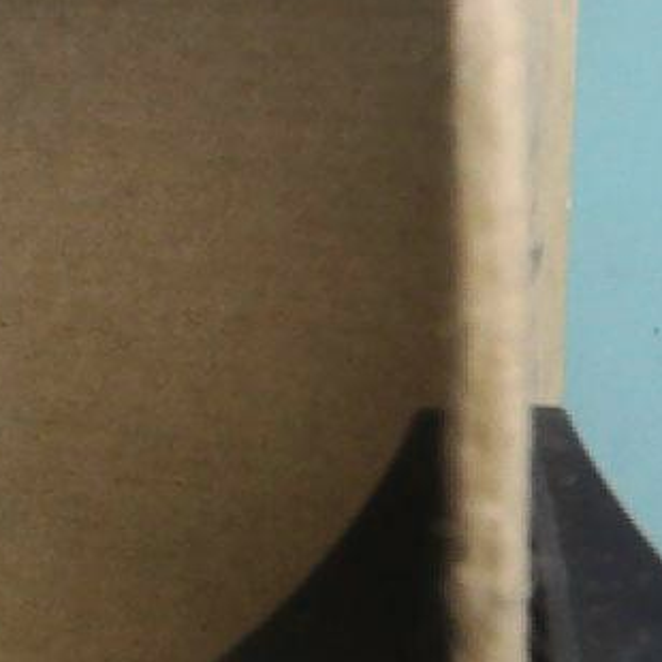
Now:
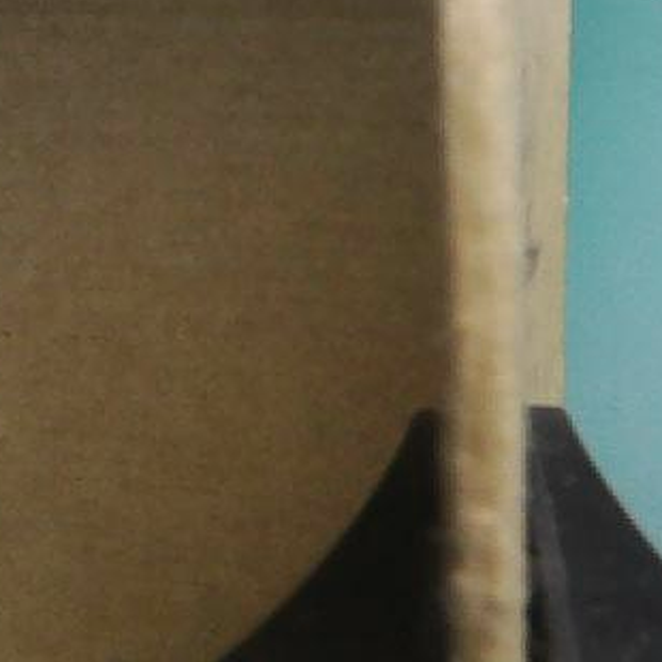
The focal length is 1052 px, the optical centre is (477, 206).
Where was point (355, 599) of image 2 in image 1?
on the gripper
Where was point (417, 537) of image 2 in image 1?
on the gripper
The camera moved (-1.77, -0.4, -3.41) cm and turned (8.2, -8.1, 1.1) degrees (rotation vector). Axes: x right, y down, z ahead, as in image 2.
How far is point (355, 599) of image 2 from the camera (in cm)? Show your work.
Match in image 1: it moves with the camera, so can't triangulate
Depth by eye ≈ 8.0 cm
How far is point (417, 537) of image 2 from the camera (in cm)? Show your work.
Match in image 1: it moves with the camera, so can't triangulate
Depth by eye ≈ 8.9 cm
